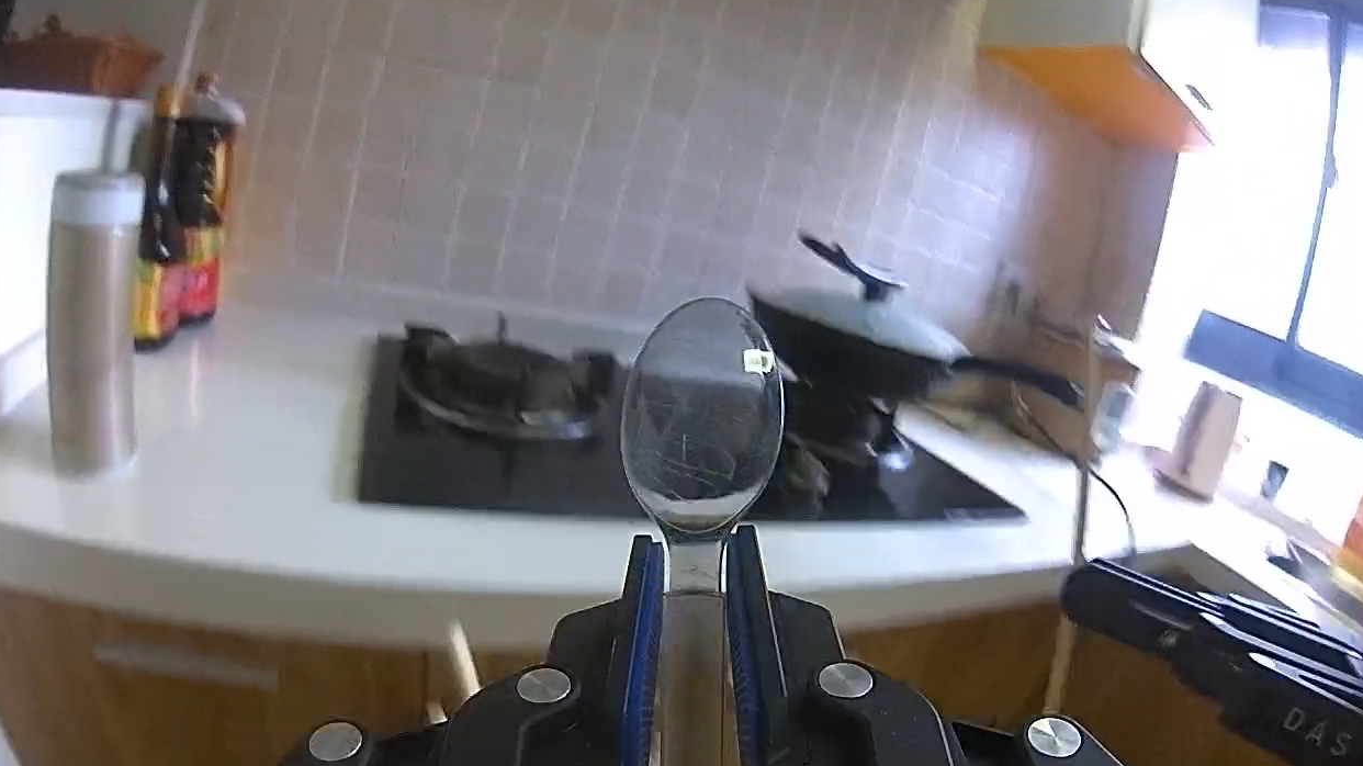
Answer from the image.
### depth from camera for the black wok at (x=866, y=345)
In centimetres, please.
Maybe 70.7 cm.

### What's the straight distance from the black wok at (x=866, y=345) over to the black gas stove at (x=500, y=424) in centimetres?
The distance is about 38.4 cm.

